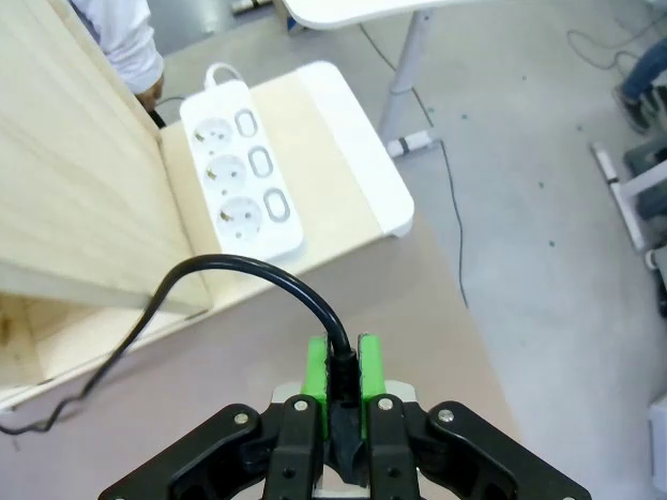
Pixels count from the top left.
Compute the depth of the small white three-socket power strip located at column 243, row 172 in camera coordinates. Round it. About 13 in from the camera.
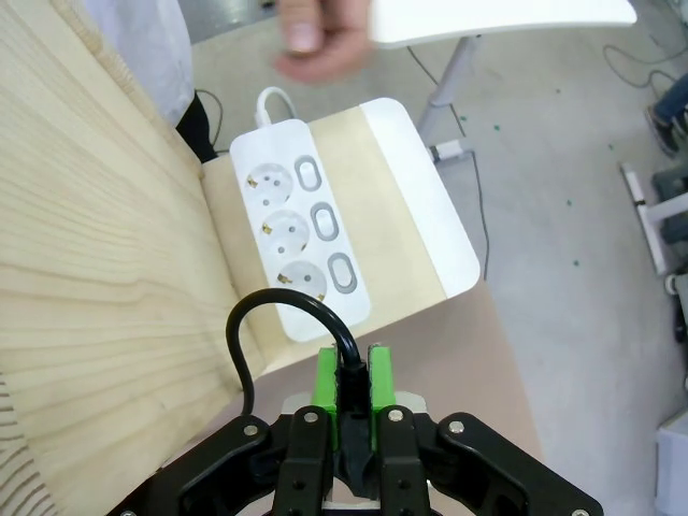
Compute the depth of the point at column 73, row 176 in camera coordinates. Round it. About 4 in from the camera.
